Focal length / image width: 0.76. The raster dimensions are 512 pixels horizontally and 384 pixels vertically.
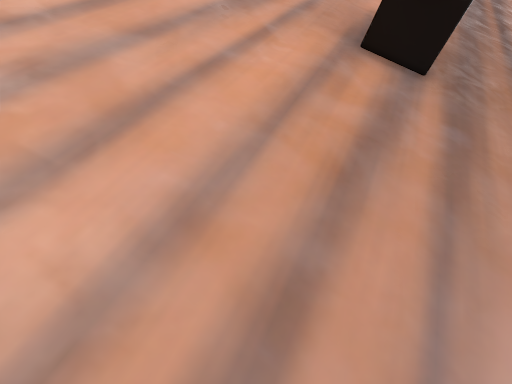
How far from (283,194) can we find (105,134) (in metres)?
0.082

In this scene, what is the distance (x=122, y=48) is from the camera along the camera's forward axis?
0.224 meters

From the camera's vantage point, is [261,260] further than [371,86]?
No

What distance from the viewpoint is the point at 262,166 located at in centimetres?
18.4

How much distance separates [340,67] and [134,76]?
156 millimetres

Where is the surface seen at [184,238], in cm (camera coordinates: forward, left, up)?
(14.3, 2.6, -1.7)

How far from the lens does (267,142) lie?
0.199 m

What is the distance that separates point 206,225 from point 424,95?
0.227 meters

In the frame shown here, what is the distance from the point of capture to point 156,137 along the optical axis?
178 mm

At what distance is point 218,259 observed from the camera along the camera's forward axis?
0.460 ft

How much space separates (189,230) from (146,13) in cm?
18.6

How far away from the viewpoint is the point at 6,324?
10.6 centimetres

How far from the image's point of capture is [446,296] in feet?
0.521

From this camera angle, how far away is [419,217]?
0.625 feet

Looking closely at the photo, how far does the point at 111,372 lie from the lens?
10.5cm

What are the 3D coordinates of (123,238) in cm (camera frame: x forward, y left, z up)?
(13.5, 4.6, -1.6)

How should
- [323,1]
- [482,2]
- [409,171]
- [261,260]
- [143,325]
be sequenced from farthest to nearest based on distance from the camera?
[482,2] → [323,1] → [409,171] → [261,260] → [143,325]

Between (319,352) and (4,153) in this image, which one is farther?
(4,153)

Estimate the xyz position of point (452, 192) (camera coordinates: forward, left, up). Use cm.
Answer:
(21.4, -10.7, 0.0)

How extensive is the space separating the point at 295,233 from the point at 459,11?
9.52 inches

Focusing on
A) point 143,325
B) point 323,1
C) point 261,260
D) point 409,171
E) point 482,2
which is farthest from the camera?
point 482,2

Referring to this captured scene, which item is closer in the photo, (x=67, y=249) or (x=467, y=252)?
(x=67, y=249)

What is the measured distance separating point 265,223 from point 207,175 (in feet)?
0.110
